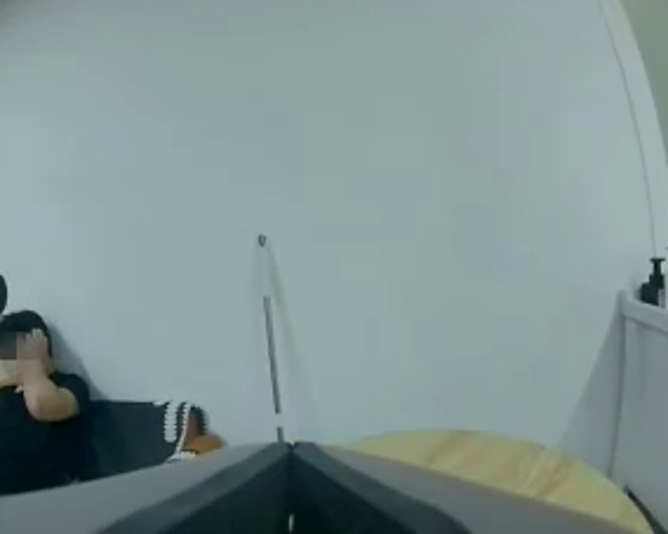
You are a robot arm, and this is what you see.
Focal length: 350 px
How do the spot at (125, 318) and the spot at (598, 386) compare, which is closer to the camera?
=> the spot at (598, 386)
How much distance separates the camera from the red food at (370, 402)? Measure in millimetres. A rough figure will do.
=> I can't see the red food here.
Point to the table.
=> (516, 469)
